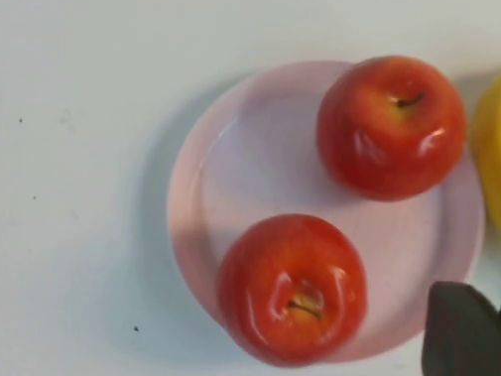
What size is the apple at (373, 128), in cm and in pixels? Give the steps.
Physical size ≈ 7.8 cm
Opposite edges: (316, 128), (466, 128)
Apparent size = 466 - 316 = 150 px
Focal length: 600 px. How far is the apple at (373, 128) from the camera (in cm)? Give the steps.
Depth = focal length · physical size / apparent size = 600 · 7.8 / 150 = 31.2 cm
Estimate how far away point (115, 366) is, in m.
0.360
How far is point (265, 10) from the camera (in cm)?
40.4
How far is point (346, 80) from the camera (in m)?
0.319
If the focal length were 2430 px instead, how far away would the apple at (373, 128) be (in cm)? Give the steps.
Depth = focal length · physical size / apparent size = 2430 · 7.8 / 150 = 126.4 cm
